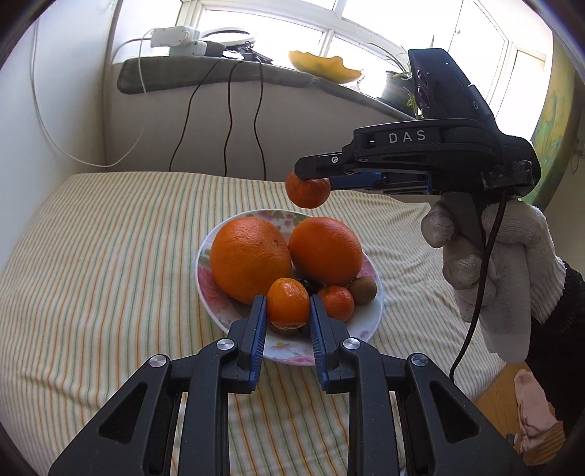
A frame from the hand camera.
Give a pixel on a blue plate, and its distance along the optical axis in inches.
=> This image doesn't seem to have a blue plate in it.
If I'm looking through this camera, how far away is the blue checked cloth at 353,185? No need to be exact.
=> I can't tell, because I don't see any blue checked cloth.
What's the depth to the spot at 260,242? No need to be exact.
=> ~6 inches.
